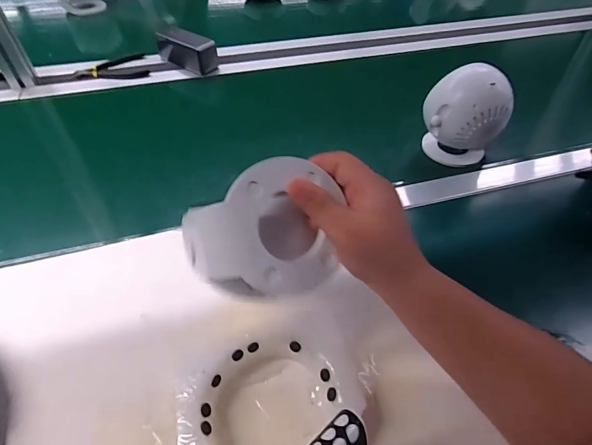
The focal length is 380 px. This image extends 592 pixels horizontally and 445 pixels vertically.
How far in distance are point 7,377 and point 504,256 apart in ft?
2.546

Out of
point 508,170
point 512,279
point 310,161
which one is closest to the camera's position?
point 310,161

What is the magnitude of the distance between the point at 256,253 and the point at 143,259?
263 mm

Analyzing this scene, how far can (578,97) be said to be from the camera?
1.095 metres

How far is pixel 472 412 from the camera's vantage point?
301 millimetres

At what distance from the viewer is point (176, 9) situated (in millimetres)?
1337

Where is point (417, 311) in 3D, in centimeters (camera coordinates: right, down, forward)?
(9.4, 6.9, 28.9)

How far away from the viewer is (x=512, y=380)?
30.0 centimetres

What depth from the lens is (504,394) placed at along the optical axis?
1.003ft

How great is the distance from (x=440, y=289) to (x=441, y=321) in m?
0.027

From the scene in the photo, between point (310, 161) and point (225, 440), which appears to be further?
point (225, 440)

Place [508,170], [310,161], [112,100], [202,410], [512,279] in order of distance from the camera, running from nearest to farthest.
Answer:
[310,161], [202,410], [512,279], [112,100], [508,170]

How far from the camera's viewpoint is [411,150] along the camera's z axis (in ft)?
2.008

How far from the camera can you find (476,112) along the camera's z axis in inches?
19.39

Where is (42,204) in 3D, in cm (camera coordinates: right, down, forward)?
(-56.7, -4.0, 86.1)

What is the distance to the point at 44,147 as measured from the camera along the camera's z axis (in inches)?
31.72

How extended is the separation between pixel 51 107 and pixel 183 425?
0.737 metres

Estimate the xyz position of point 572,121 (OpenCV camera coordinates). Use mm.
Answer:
(819, -297, 1088)

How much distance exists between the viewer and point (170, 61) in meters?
0.802

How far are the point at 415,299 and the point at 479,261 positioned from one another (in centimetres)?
55.5

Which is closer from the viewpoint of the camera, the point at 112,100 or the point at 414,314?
the point at 414,314

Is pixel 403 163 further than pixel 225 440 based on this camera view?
Yes

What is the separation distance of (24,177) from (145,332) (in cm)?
65.2
